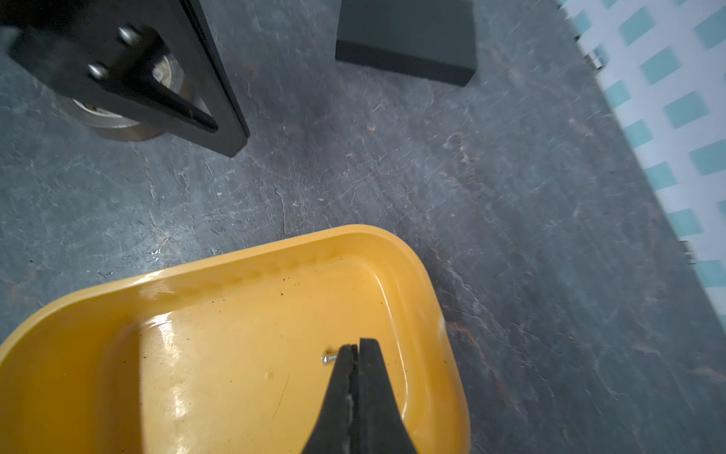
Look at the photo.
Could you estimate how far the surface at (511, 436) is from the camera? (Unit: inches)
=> 8.6 inches.
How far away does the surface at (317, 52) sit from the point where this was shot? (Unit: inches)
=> 11.4 inches.
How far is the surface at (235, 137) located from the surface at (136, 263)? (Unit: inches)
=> 5.8 inches.
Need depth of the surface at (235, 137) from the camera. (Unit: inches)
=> 5.7 inches.
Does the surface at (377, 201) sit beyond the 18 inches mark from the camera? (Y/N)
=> N.
